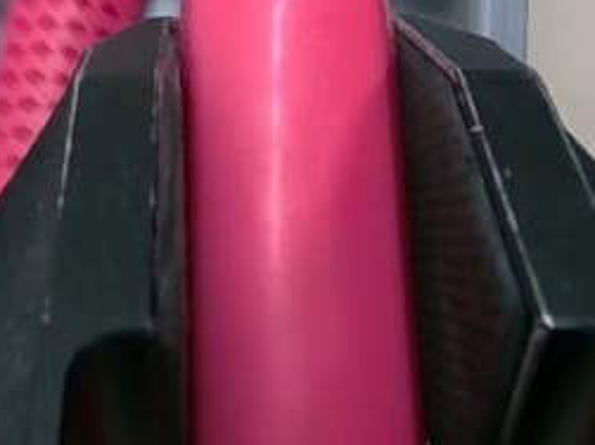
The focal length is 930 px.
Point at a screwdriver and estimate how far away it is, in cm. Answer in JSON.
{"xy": [283, 152], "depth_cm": 7.8}
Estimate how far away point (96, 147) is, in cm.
6.9
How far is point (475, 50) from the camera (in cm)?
8.0
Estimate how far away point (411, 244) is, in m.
0.080
